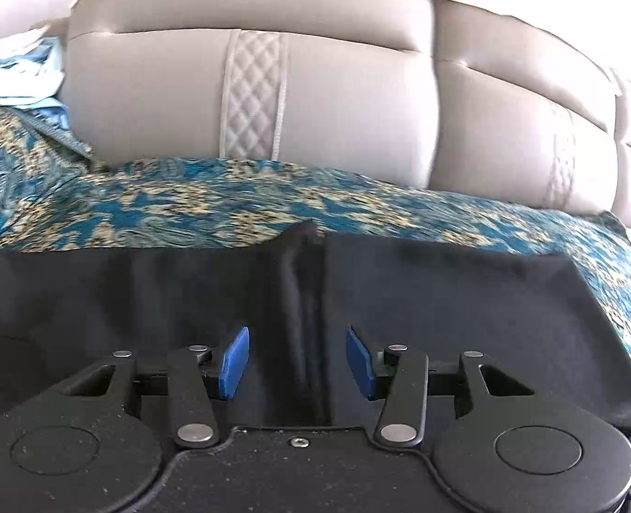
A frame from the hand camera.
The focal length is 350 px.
Find the blue paisley cover and give the pixel. (Use missing if it's out of view.)
(162, 202)

Locate a beige sofa backrest and estimate the distance from the camera (mm). (Use missing if it's out of view.)
(301, 95), 492mm

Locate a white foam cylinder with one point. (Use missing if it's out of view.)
missing

